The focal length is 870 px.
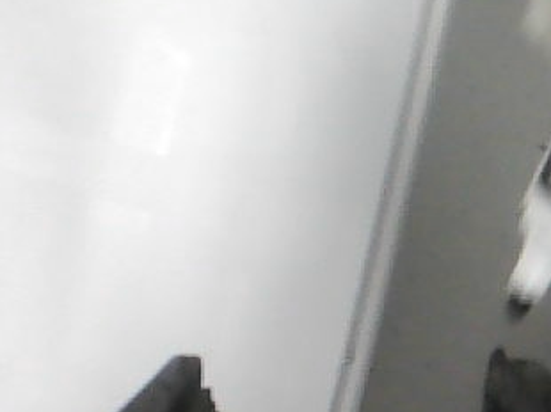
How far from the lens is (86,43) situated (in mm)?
270

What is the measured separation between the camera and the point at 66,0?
0.266m

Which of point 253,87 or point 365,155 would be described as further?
point 365,155

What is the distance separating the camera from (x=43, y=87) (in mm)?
267

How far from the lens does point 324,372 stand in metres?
0.333

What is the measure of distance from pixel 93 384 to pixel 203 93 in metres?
0.102

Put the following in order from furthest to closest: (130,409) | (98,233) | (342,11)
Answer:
(342,11) > (98,233) > (130,409)

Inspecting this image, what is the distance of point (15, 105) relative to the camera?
266 millimetres

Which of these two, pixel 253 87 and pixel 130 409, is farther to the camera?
pixel 253 87

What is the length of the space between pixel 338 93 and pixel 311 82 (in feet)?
0.043

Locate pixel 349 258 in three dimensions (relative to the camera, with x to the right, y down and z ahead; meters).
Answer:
(0.028, 0.020, 0.335)

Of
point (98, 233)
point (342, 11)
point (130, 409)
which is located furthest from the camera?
point (342, 11)

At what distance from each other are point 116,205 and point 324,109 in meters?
0.086

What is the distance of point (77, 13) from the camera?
0.268 metres

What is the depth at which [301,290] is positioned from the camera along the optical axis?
323 mm

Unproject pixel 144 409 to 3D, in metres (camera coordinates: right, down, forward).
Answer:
(-0.014, 0.022, 0.094)

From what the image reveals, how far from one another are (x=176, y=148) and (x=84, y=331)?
0.216 ft

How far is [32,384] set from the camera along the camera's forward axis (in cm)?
28.5

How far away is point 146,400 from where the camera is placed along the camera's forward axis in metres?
0.097

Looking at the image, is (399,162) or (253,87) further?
(399,162)

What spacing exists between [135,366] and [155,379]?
203mm

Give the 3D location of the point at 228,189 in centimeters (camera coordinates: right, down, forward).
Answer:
(-1.6, -0.6, 30.2)
